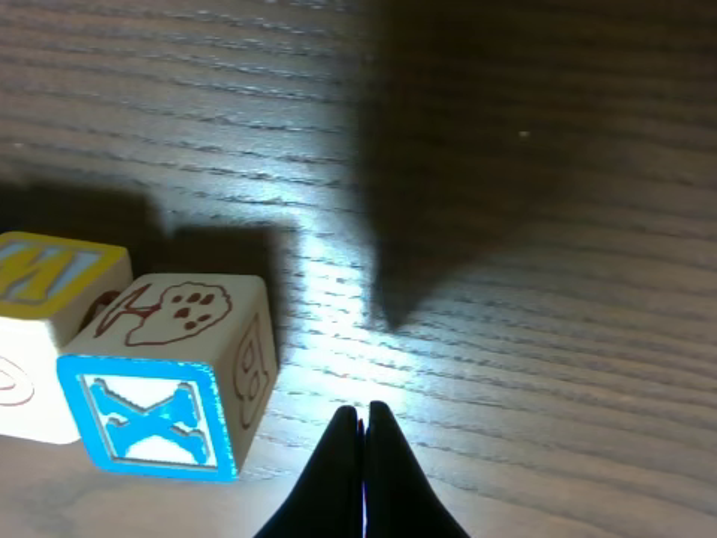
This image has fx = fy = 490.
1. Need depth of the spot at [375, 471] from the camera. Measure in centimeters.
Roughly 6.7 cm.
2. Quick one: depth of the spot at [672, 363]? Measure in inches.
Roughly 4.1 in.
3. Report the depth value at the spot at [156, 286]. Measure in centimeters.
Roughly 10.3 cm.
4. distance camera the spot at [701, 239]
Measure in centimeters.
Roughly 9.0 cm.
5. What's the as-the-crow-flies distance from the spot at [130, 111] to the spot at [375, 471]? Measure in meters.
Roughly 0.078 m.
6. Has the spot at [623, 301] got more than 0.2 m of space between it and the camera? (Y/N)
N.
